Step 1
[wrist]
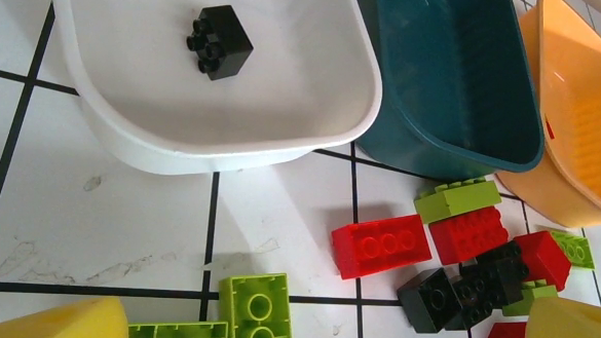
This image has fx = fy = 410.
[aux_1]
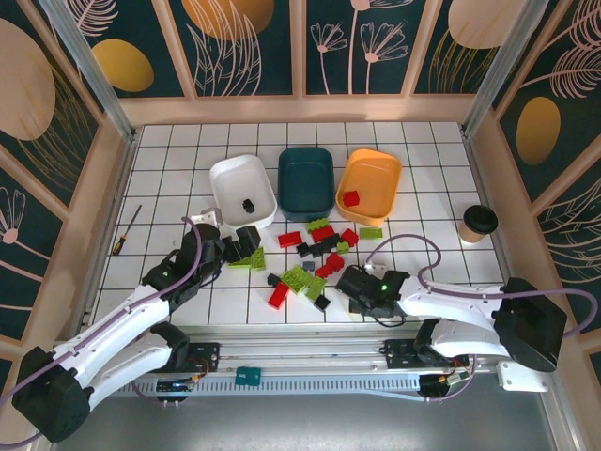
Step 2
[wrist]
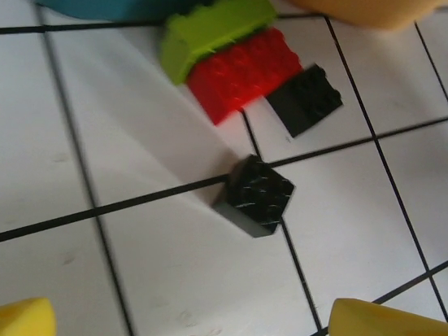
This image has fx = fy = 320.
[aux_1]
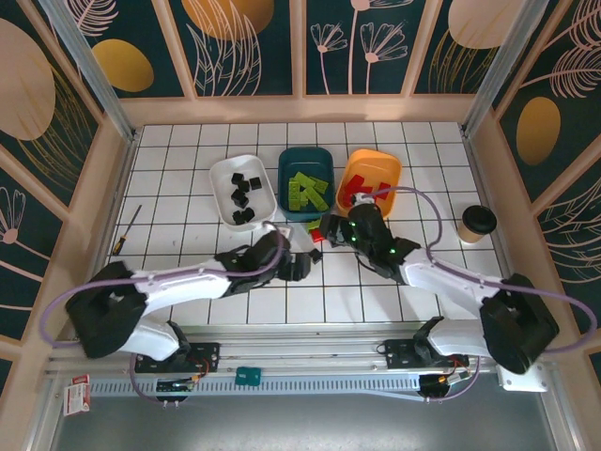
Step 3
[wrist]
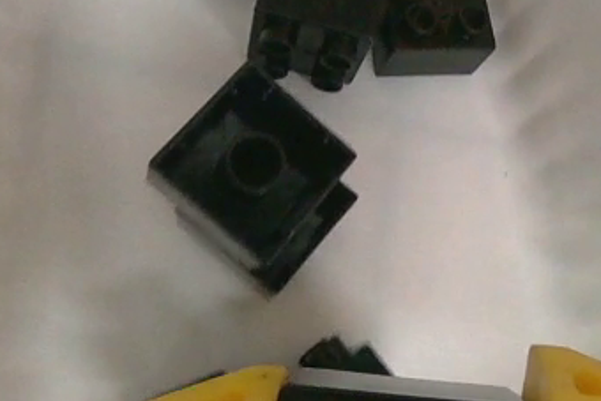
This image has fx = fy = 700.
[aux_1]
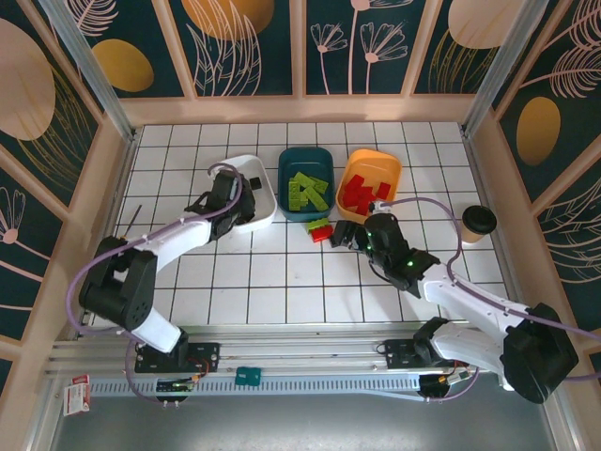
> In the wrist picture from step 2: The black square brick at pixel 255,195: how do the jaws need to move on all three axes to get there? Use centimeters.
right by 3.3, up by 0.1, forward by 7.6
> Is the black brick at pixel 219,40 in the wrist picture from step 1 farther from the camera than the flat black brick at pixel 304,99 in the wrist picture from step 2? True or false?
true
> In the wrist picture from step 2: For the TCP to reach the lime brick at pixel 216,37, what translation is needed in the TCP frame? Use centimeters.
right by 1.3, up by 7.3, forward by 11.2
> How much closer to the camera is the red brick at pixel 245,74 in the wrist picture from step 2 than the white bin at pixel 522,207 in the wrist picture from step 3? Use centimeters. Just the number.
3.1
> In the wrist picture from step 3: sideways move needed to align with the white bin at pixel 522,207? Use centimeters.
right by 4.1
